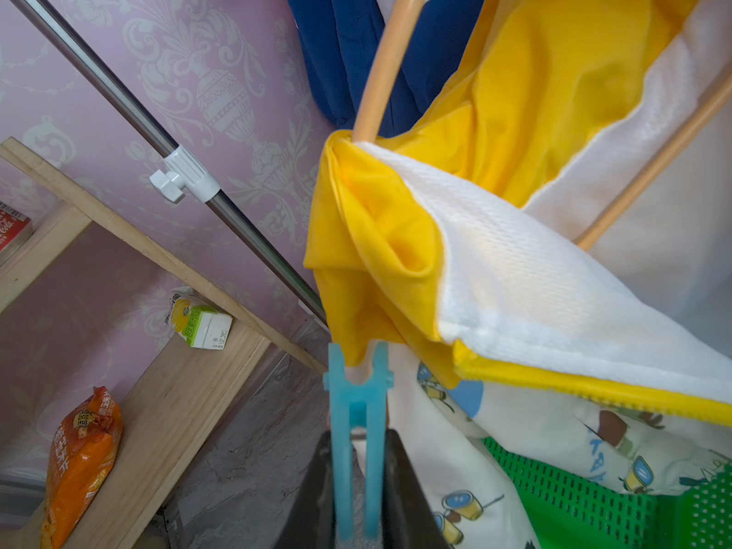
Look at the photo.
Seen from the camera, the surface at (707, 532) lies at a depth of 26.0 cm.
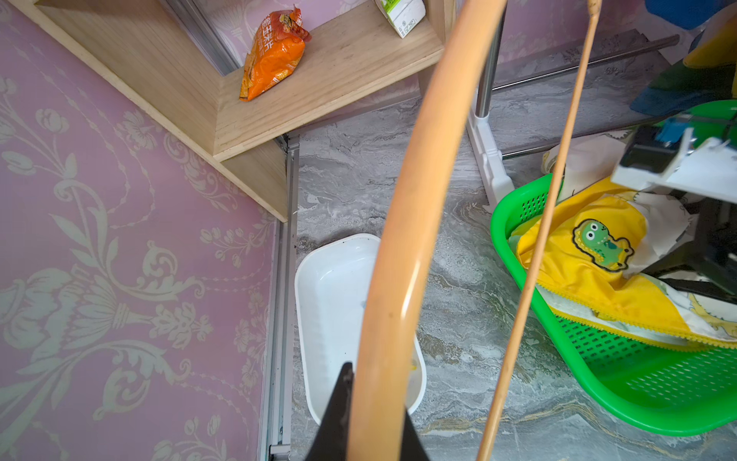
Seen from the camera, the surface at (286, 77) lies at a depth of 42.9 cm.
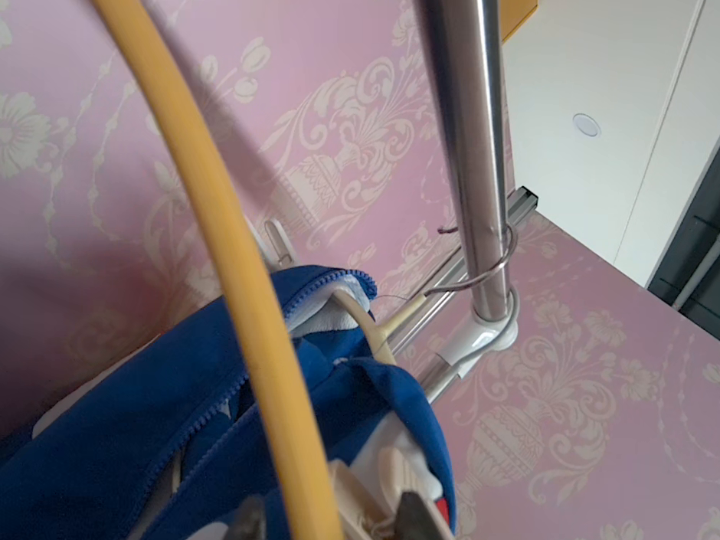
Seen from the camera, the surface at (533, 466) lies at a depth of 67.2 cm.
